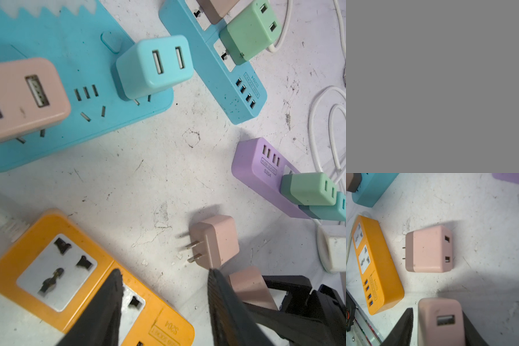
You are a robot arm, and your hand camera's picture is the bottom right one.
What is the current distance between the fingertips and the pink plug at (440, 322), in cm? Approximately 3 cm.
